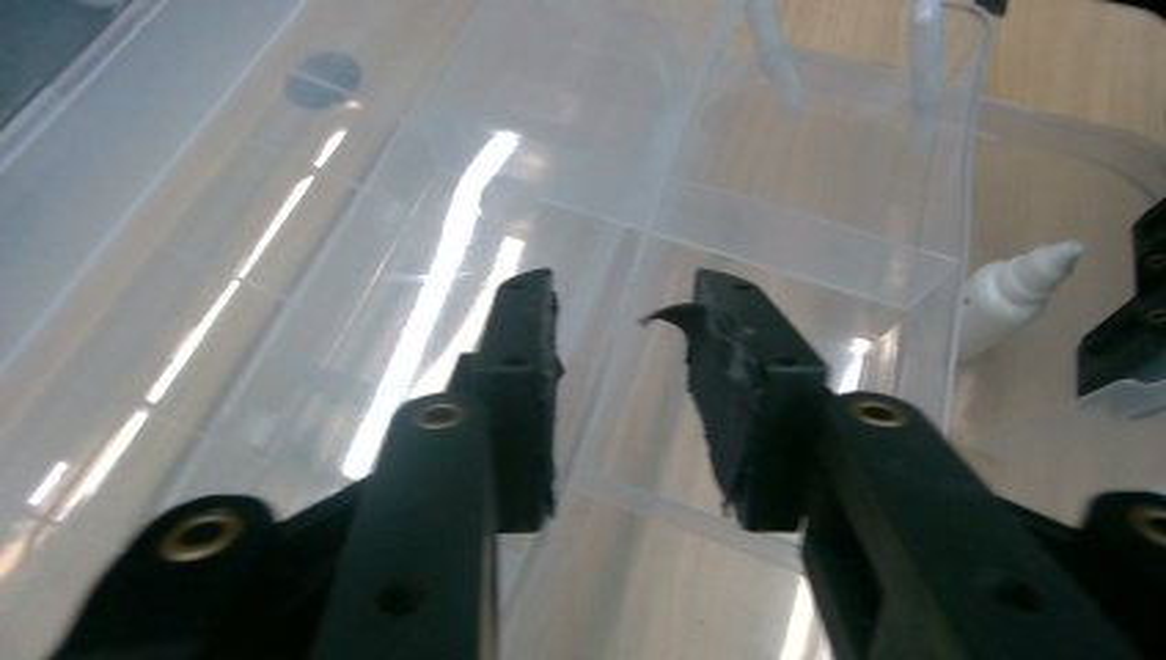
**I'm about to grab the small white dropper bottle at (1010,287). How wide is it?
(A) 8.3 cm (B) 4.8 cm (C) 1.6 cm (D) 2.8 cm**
D

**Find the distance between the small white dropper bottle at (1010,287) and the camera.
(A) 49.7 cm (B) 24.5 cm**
B

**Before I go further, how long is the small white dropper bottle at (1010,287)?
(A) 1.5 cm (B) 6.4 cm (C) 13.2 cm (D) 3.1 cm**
B

